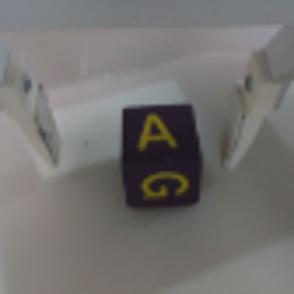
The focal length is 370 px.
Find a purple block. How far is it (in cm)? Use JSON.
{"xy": [166, 155], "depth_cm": 15.4}
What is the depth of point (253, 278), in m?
0.15
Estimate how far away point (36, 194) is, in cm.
18.3
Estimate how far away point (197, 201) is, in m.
0.17
